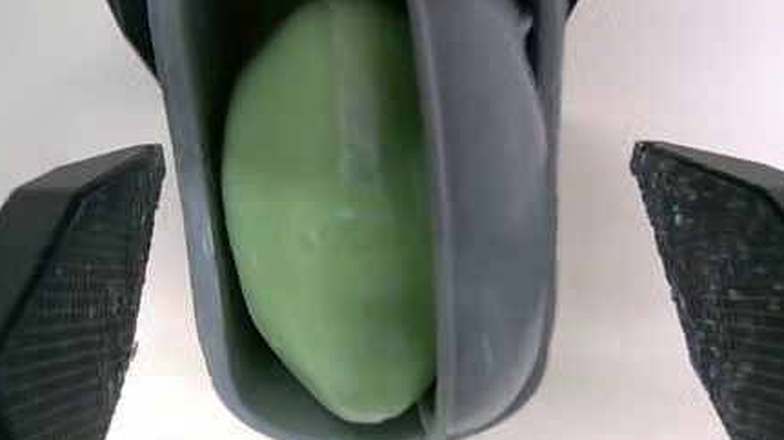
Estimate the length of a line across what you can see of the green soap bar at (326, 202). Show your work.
Real size ≈ 4.8 cm
Edges: (306, 3), (350, 421)
Size in the image = √((350 − 306)² + (421 − 3)²) = 420 px
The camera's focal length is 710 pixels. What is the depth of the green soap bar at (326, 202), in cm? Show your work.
Distance from the camera = focal length × real size ÷ size in the image = 710 × 4.8 ÷ 420 = 8.1 cm
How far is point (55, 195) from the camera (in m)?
0.073
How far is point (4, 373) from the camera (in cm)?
5.8
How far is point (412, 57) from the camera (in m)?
0.076
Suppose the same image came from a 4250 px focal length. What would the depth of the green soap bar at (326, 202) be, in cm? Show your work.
Distance from the camera = focal length × real size ÷ size in the image = 4250 × 4.8 ÷ 420 = 48.6 cm
